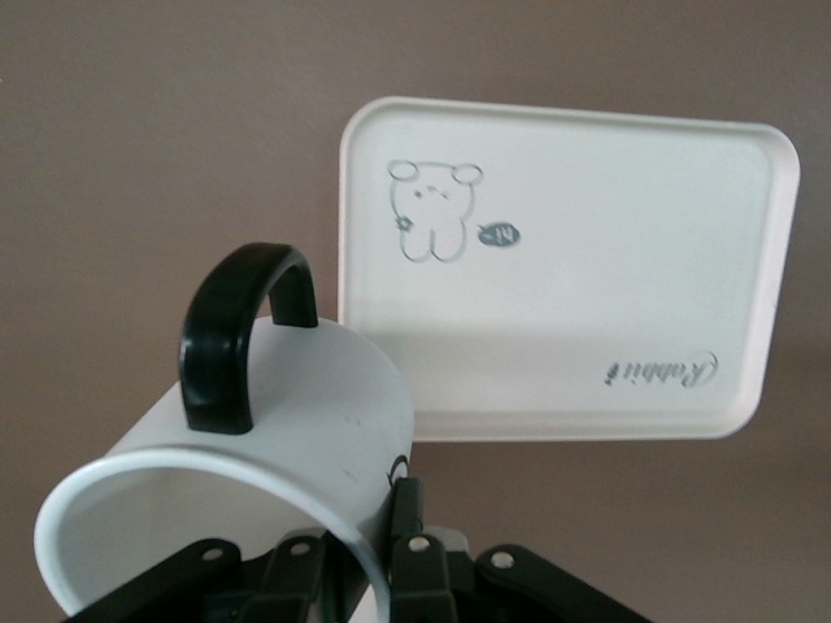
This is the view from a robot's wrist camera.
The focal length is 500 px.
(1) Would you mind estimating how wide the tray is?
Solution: Approx. 12.2 inches.
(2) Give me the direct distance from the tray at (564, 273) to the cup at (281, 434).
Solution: Approx. 10.2 inches.
